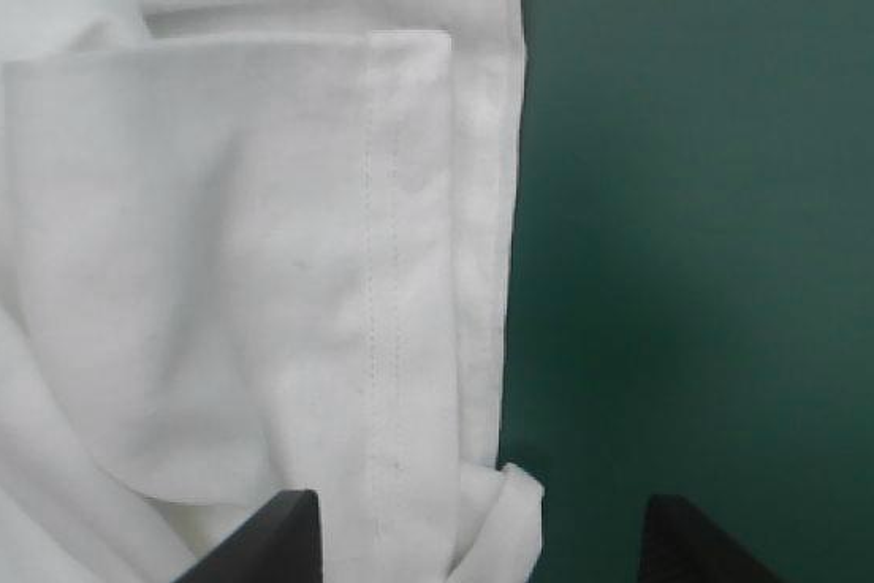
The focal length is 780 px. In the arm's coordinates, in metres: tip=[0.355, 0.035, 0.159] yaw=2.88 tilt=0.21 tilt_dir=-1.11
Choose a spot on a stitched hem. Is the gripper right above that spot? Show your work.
Stitched hem: pixel (387, 317)
Going straight down, the gripper lands at: (520, 404)
Gap right in the picture ≈ -0.033 m
Gap up in the picture ≈ 0.022 m
Picture right, in the arm's axes = (cos(yaw), sin(yaw)) = (cos(2.88), sin(2.88)) = (-0.966, 0.259)
Picture up, in the arm's axes = (-sin(yaw), cos(yaw)) = (-0.259, -0.966)
Move = gap right × picture right + gap up × picture up = -0.033 × (-0.966, 0.259) + 0.022 × (-0.259, -0.966) = (0.026, -0.030) m
New position = tip + move = (0.355, 0.035) + (0.026, -0.030) = (0.381, 0.005) m
Distance to move = √(0.026² + (-0.030)²) = 0.040 m
Lined up (within 0.02 m)? 0.040 ≥ 0.02, so no
